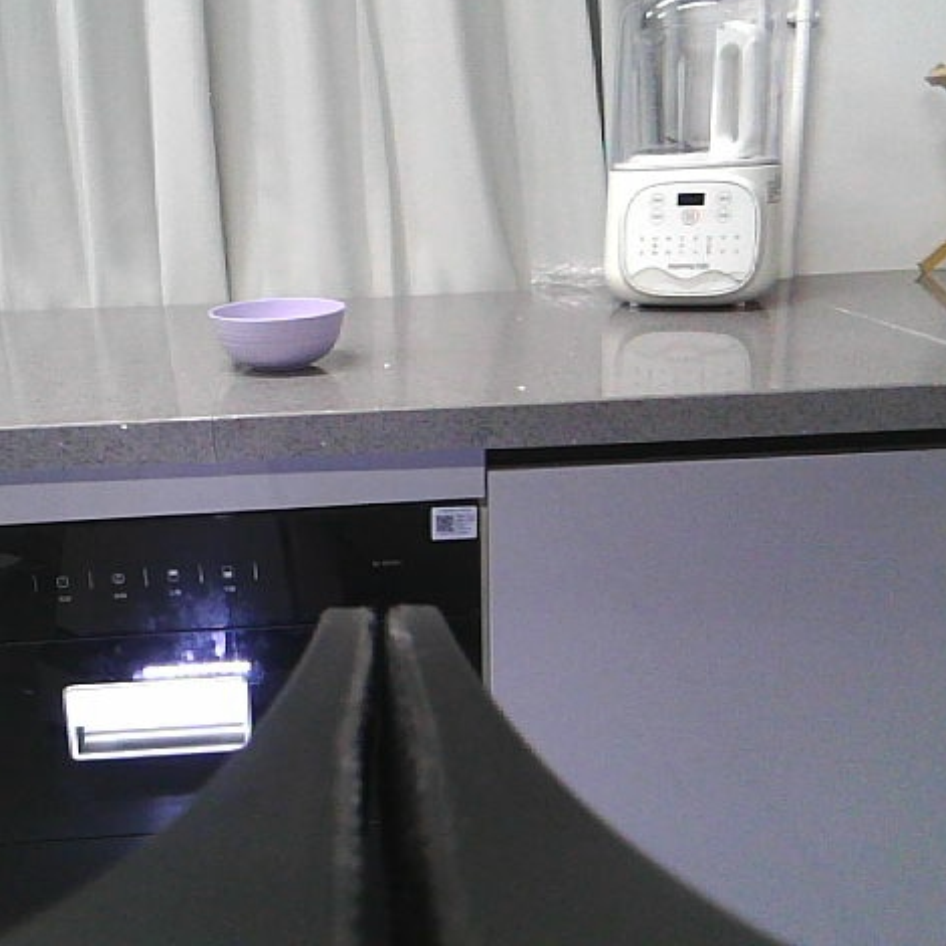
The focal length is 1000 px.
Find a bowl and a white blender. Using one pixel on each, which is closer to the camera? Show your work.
Bowl: pixel (266, 333), depth ≈ 90.9 cm
White blender: pixel (695, 172), depth ≈ 113.3 cm
Depths: 90.9 < 113.3
Closer to the camera: bowl
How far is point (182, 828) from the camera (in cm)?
7.3
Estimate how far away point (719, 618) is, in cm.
89.1
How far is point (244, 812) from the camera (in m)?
0.074
